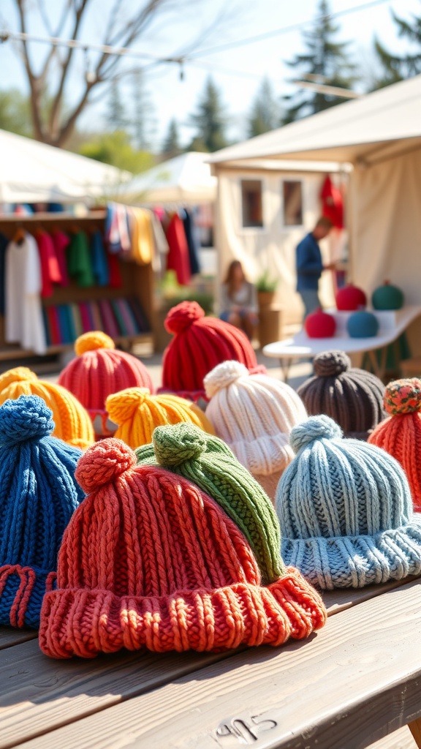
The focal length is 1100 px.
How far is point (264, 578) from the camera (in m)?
1.628
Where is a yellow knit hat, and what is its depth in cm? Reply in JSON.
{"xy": [150, 414], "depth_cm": 201.0}
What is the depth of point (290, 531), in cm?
178.6
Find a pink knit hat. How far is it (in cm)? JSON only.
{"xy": [101, 376], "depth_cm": 237.8}
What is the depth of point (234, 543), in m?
1.596
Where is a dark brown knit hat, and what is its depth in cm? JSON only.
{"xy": [343, 395], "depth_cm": 224.6}
